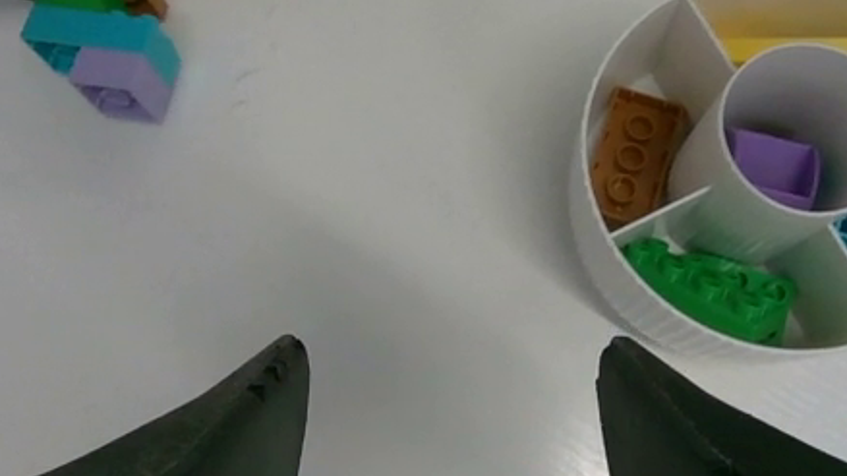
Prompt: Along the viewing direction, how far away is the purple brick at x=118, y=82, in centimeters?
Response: 35.1cm.

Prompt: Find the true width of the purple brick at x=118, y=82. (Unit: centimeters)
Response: 4.6cm.

